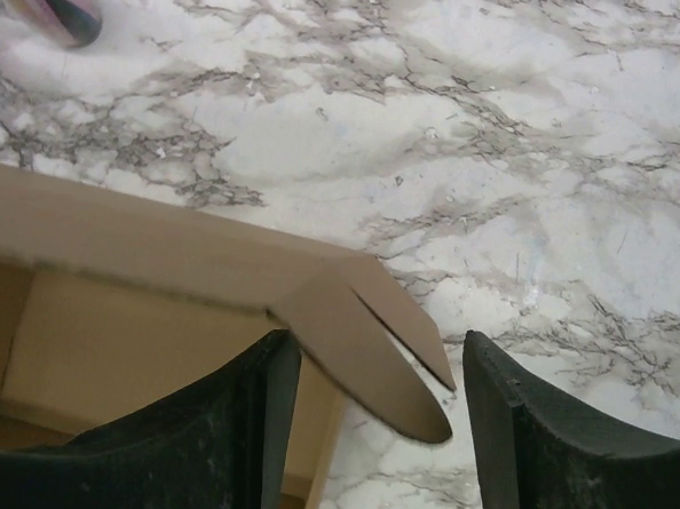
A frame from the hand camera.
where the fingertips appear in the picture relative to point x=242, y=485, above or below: above
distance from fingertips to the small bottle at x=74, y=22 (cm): 37.8
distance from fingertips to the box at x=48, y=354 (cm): 34.3
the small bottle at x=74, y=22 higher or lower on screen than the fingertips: higher
